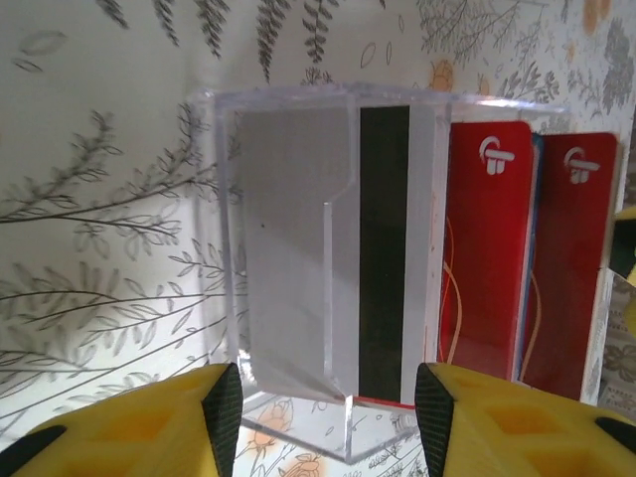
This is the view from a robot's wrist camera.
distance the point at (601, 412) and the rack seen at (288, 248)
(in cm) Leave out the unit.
8.2

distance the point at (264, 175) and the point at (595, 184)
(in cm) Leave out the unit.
9.7

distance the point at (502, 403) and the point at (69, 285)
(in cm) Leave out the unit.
10.1

